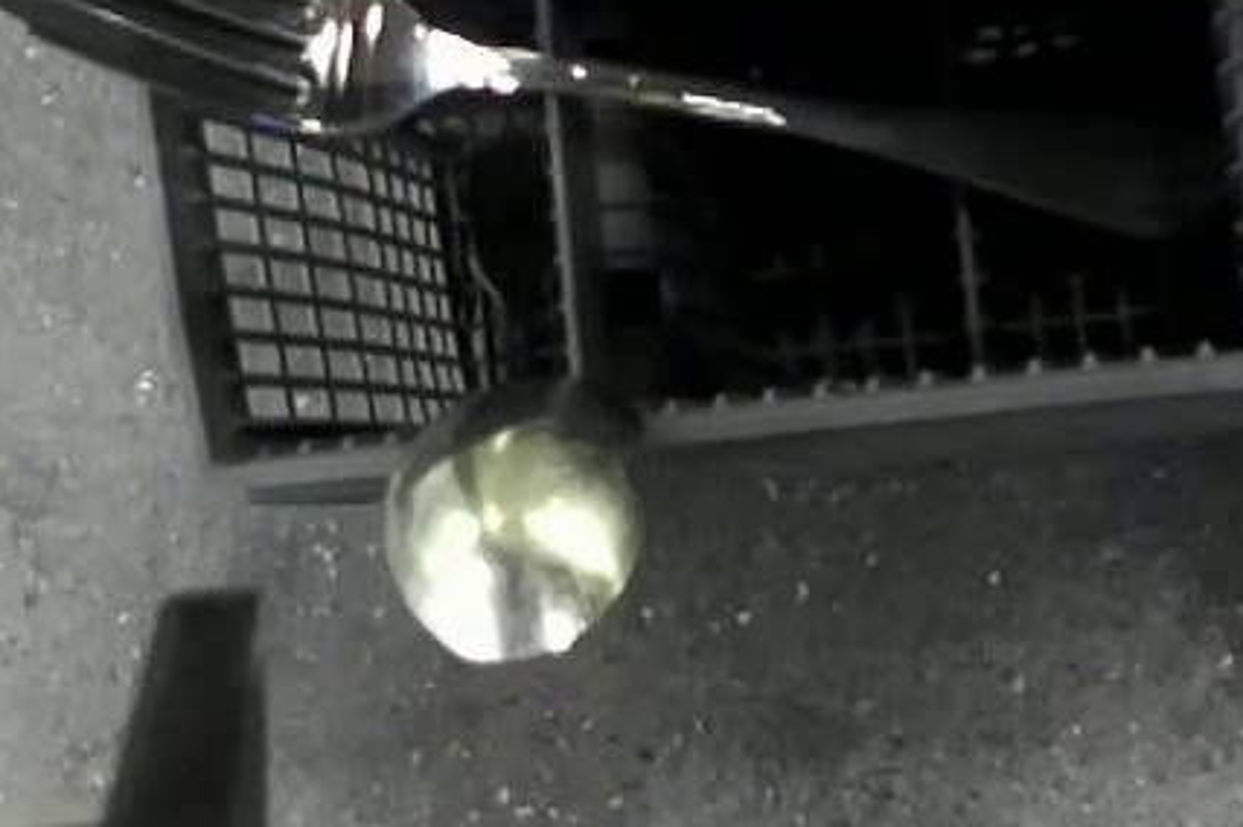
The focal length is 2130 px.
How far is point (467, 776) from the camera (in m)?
0.436
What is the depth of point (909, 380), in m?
0.375
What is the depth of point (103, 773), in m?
0.468
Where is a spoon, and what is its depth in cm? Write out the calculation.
Pixel: (519, 543)
Edge pixels: (384, 527), (640, 518)
Size in pixels = sqrt((640 - 384)^2 + (527 - 518)^2) = 256 px
Physical size ≈ 3.6 cm
Depth = focal length * physical size / size in pixels = 2130 * 3.6 / 256 = 30.0 cm
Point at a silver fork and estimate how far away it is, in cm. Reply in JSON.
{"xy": [458, 68], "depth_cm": 31.1}
